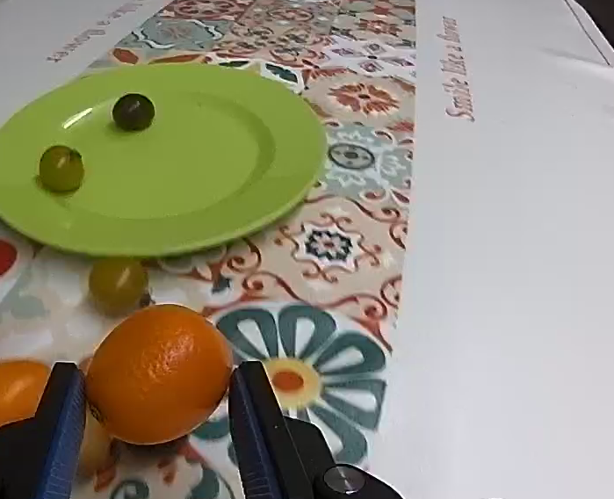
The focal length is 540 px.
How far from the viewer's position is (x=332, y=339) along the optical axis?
252 millimetres

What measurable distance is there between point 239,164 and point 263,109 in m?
0.059

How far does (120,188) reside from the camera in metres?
0.311

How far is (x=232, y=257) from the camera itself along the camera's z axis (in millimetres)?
284

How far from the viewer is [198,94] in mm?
391

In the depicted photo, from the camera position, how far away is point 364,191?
337 millimetres

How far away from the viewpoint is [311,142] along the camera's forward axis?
335mm

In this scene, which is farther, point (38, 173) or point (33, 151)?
point (33, 151)

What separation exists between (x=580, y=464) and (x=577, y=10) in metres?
0.788

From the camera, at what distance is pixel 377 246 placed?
0.303 m

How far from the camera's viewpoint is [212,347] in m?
0.121

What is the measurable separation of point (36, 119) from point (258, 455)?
1.102 ft

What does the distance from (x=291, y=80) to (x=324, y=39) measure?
4.39 inches

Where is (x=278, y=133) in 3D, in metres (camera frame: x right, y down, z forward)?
(-0.018, -0.075, 0.352)

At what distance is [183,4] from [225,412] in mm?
529

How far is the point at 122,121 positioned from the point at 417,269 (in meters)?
0.218

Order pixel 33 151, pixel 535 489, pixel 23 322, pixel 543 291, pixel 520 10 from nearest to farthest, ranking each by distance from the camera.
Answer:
pixel 535 489, pixel 23 322, pixel 543 291, pixel 33 151, pixel 520 10

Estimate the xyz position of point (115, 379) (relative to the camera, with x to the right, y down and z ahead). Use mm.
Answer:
(-41, 29, 111)

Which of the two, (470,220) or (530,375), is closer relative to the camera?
(530,375)

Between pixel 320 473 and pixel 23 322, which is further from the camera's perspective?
pixel 23 322

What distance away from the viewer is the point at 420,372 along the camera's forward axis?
0.243 metres

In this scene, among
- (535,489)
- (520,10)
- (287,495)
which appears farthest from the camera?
(520,10)

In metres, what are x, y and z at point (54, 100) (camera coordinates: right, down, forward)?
(-0.183, -0.112, 0.360)
